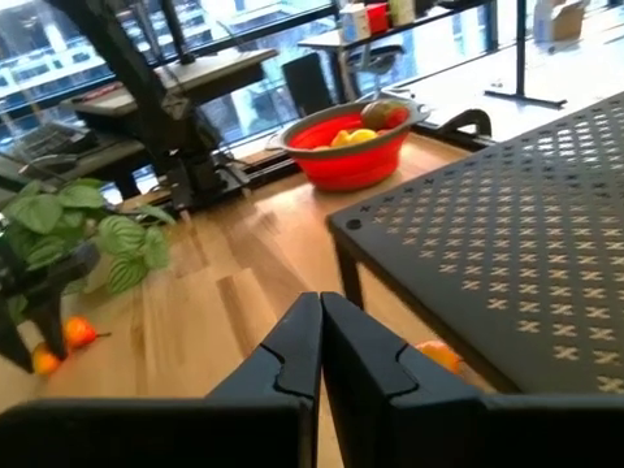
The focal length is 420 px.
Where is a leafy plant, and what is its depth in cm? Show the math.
Position in the image: (64, 219)
Endpoints: (5, 208), (167, 254)
Size in pixels = sqrt((167 - 5)^2 + (254 - 208)^2) = 168 px
Real size ≈ 19.5 cm
Distance = focal length * real size / size in pixels = 420 * 19.5 / 168 = 48.8 cm
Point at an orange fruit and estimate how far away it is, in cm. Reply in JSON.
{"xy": [44, 359], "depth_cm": 41.9}
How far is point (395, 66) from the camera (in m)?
3.39
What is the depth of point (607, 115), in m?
0.29
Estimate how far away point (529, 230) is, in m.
0.21
